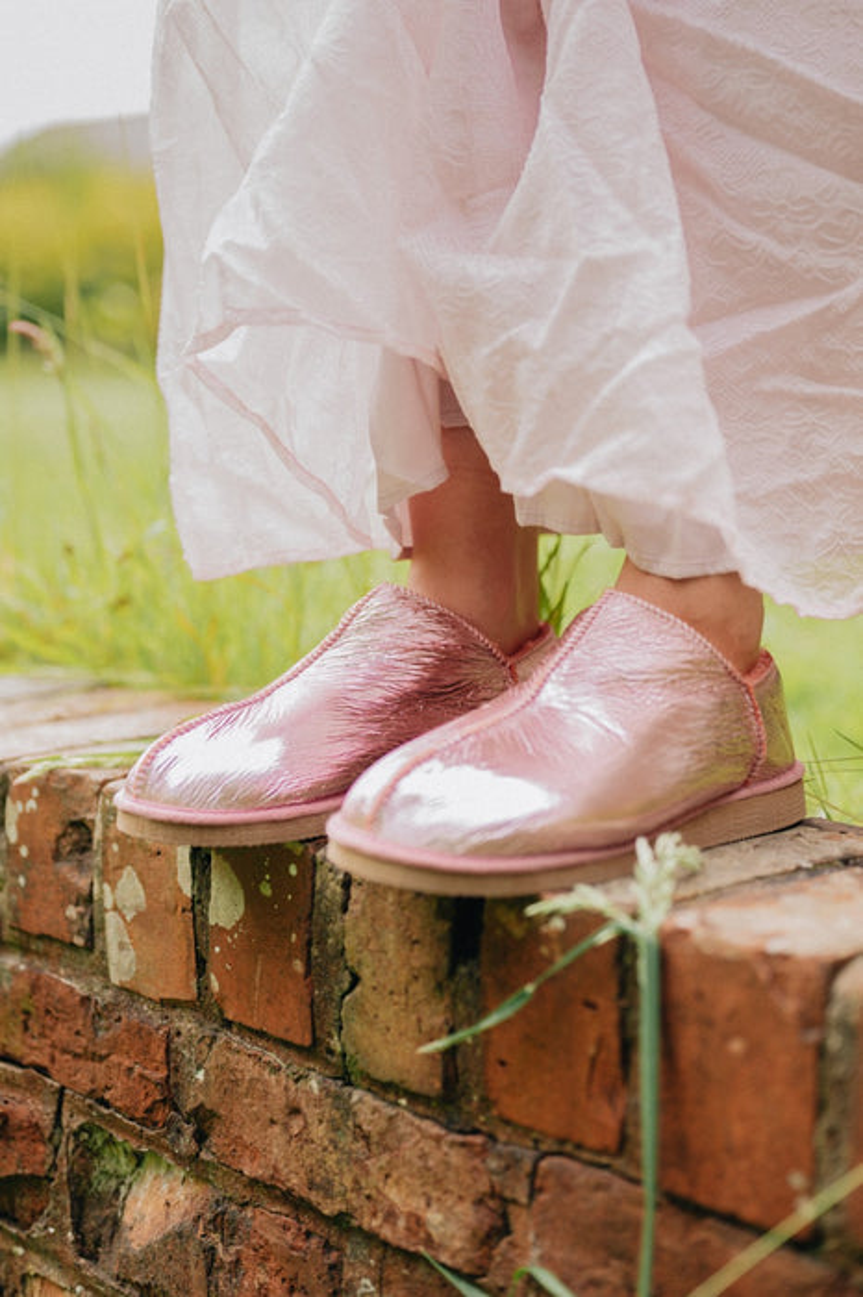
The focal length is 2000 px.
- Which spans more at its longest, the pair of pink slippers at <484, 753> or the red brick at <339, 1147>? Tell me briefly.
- The bigger one is the pair of pink slippers.
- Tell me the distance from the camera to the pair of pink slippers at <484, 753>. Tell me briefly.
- 96.1 cm from the camera.
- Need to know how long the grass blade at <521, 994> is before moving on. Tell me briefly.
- I'd guess 10.8 cm.
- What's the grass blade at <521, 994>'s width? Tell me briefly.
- About 0.7 cm across.
